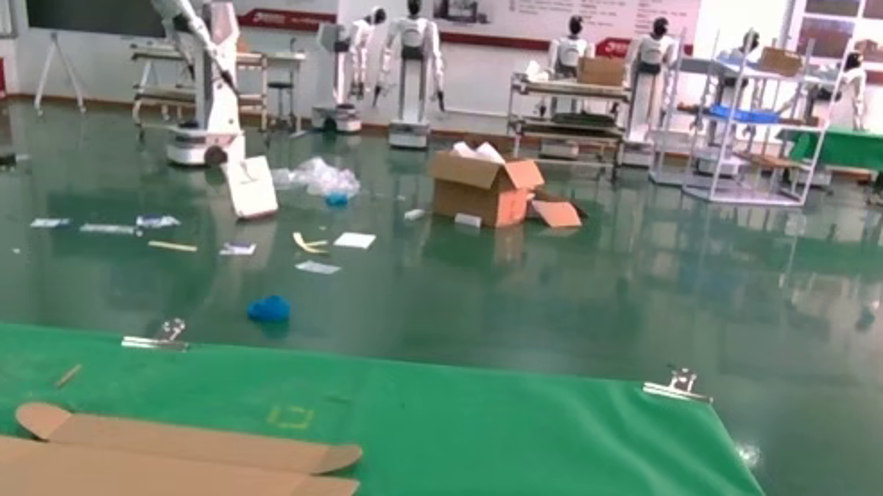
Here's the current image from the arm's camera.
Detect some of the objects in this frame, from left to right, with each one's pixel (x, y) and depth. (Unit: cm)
1. clear plastic bag: [319, 178], 486.2 cm
2. white humanoid robot: [341, 115], 706.2 cm
3. white humanoid robot: [647, 56], 603.9 cm
4. silver binder clip: [681, 384], 80.6 cm

